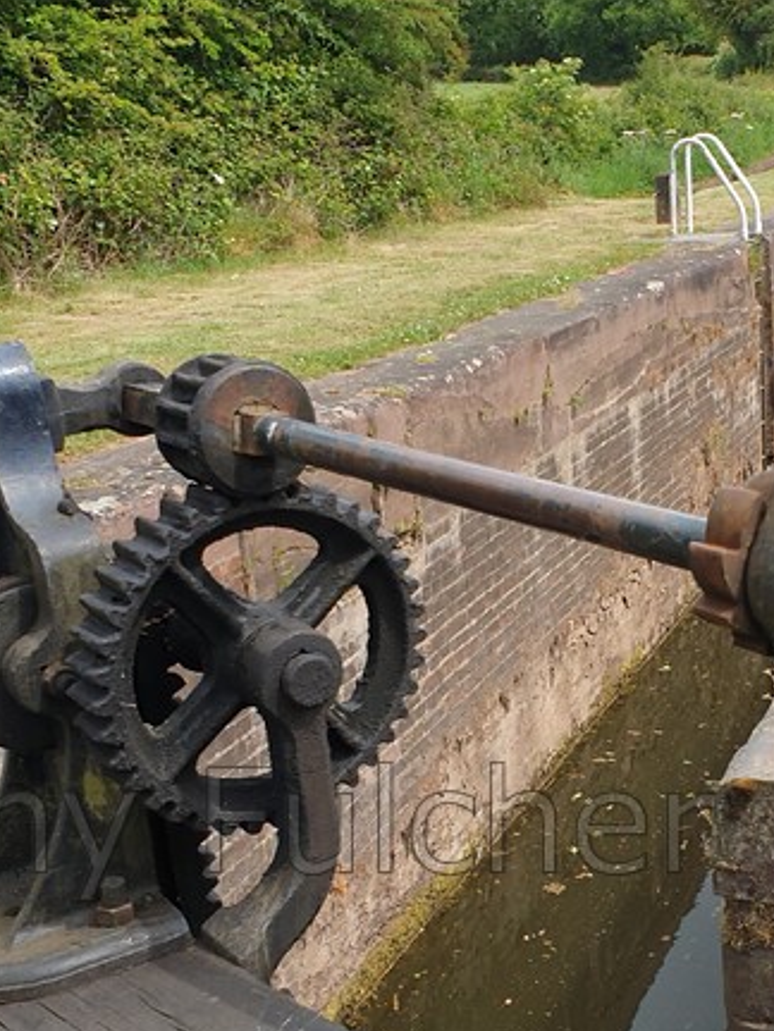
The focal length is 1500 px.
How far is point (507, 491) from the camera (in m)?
1.204
